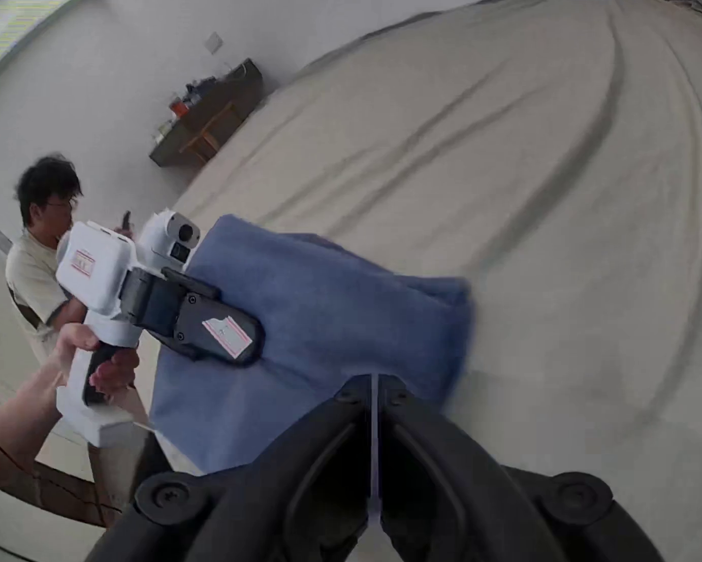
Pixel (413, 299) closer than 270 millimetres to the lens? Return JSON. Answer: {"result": true}
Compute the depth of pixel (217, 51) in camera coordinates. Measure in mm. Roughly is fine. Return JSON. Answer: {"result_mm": 1329}
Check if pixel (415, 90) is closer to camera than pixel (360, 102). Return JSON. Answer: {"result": true}
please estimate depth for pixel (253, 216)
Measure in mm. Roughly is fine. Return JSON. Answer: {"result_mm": 471}
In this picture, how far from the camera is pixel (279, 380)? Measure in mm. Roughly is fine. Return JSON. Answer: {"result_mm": 175}
